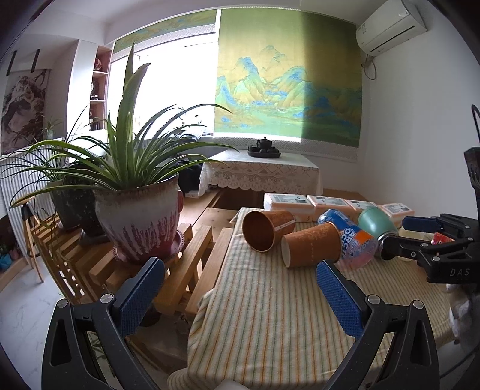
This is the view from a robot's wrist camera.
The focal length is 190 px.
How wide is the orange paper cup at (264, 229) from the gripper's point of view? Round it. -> around 4 in
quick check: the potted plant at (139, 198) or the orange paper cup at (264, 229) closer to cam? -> the potted plant
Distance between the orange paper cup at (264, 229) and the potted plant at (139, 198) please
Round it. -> around 9 in
